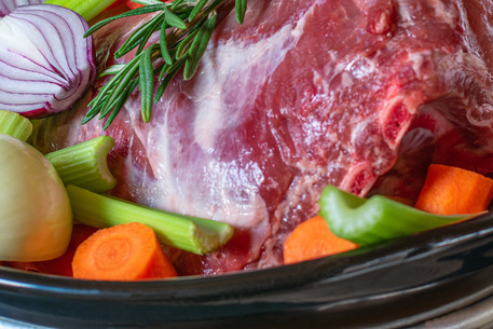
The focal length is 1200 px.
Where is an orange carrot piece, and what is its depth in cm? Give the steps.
Position in the image: (122, 255)
Edges: (74, 256), (165, 255)
Size in pixels = √((165 − 74)² + (256 − 255)²) = 91 px
Real size ≈ 4.1 cm
Distance = focal length × real size / size in pixels = 1200 × 4.1 / 91 = 54.1 cm
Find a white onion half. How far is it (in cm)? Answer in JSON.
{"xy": [9, 204], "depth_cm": 53.2}
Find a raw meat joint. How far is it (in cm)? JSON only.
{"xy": [325, 99], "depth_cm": 52.6}
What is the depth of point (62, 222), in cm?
55.0
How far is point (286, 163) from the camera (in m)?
0.534
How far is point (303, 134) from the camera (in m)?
0.531
